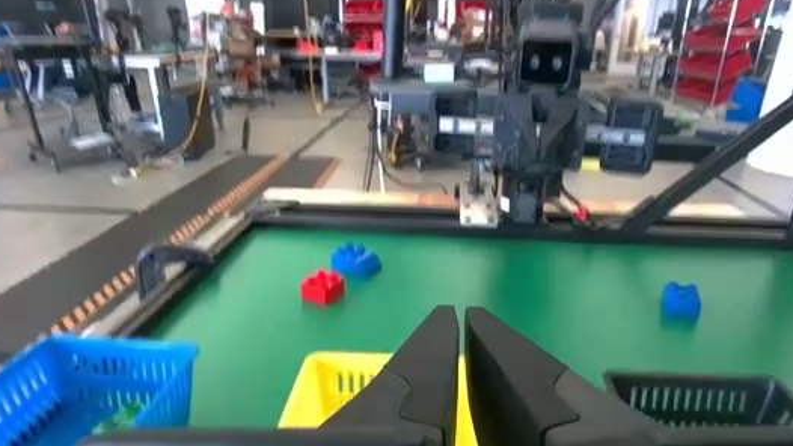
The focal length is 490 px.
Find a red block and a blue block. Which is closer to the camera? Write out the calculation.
Red block: at (324, 284), depth ≈ 49.3 cm
Blue block: at (355, 259), depth ≈ 54.6 cm
Depths: 49.3 < 54.6
Answer: red block
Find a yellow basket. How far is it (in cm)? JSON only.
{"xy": [338, 372], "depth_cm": 31.5}
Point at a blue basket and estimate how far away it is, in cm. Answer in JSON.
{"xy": [2, 434], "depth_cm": 29.7}
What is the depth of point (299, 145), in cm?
402.2
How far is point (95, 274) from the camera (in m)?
2.22
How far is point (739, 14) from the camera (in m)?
4.01
